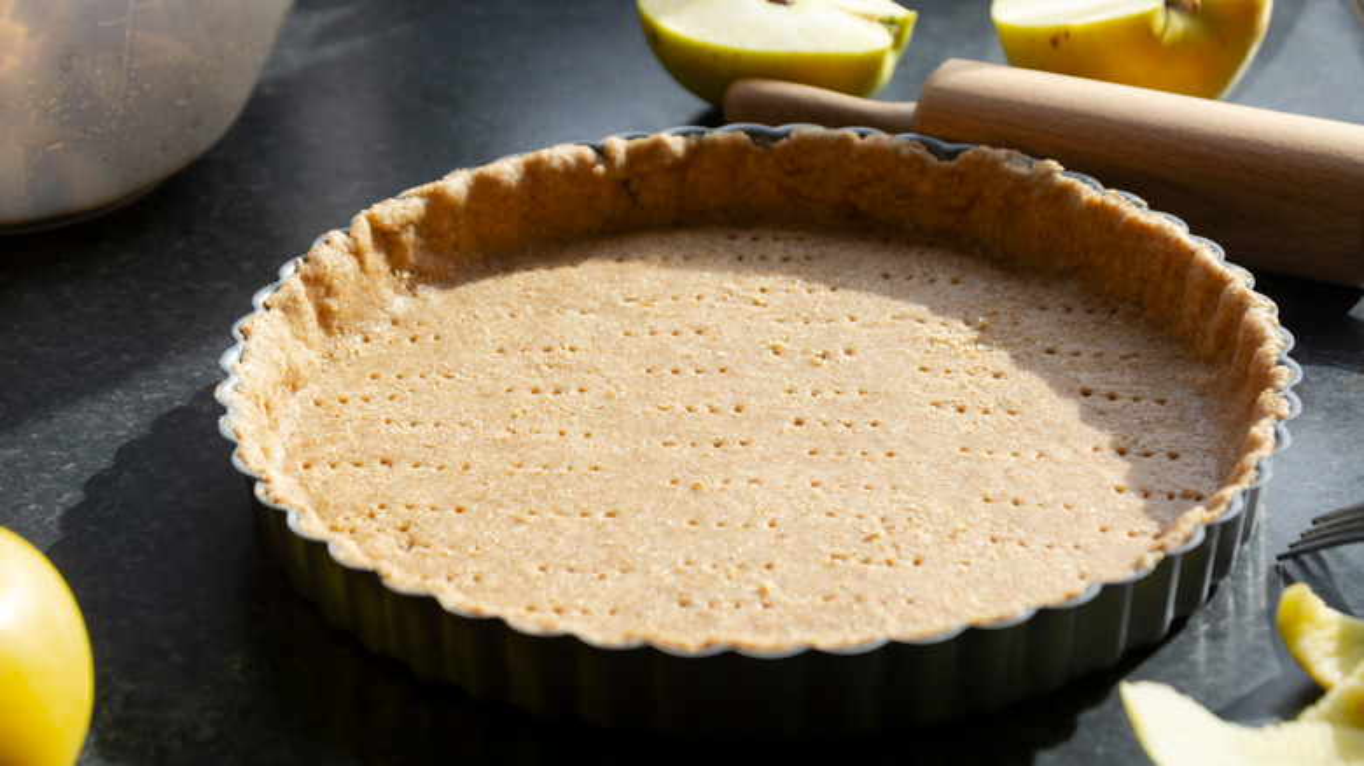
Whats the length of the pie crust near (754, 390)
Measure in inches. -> About 10.0 inches
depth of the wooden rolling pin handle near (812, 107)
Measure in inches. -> About 24.5 inches
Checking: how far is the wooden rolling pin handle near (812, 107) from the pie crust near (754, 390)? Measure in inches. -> About 4.5 inches
